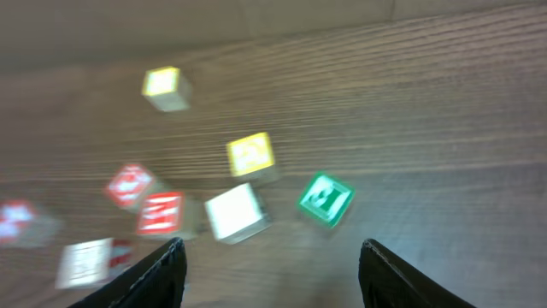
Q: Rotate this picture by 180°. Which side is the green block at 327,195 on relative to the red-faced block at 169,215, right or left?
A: left
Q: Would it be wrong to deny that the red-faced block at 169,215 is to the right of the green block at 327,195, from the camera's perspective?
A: no
